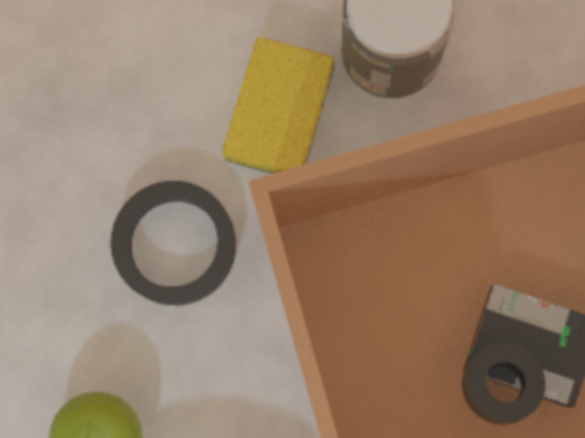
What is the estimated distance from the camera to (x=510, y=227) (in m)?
0.991

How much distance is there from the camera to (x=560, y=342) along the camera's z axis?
0.948 meters

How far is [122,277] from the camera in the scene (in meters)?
0.973

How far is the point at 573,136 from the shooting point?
0.967 m

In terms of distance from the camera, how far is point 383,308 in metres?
0.983

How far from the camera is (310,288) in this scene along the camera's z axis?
98.8 cm

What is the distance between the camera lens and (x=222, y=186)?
1.008 meters

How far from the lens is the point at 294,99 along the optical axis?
0.989 m

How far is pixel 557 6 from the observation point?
102.5 centimetres
